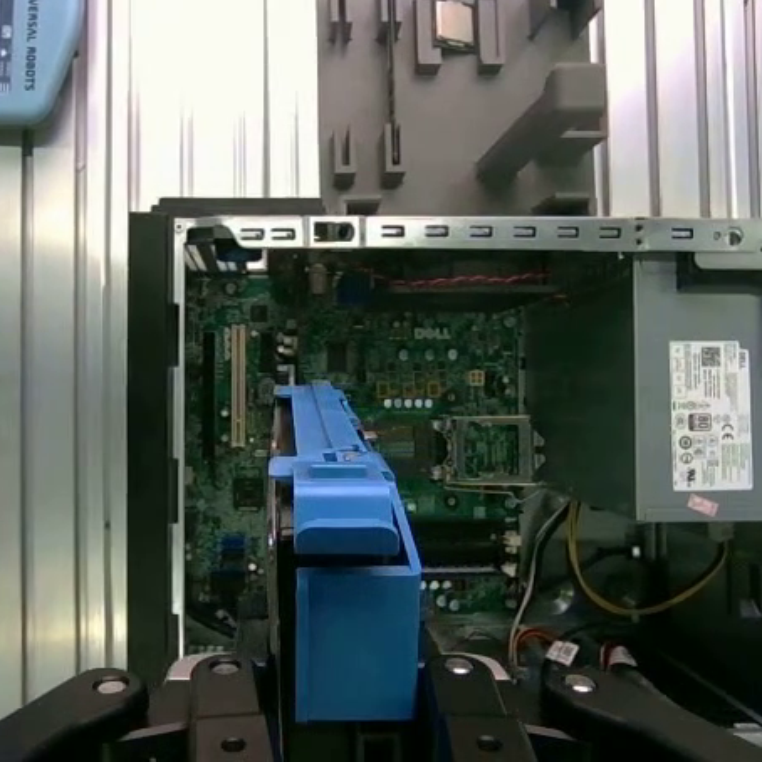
Q1. Length of the white sticker located at [710, 371]? In millimeters, please. Number only.
A1. 76

Q2. Of the big grey metal box located at [653, 375] and the motherboard located at [430, 383], which lies nearer to the camera?
A2. big grey metal box

Q3. Between the big grey metal box located at [653, 375] and the white sticker located at [710, 371], how far is it? In millimeters, please. Number only.
A3. 30

Q4. need width of the white sticker located at [710, 371]
In millimeters, please. Number only.
A4. 42

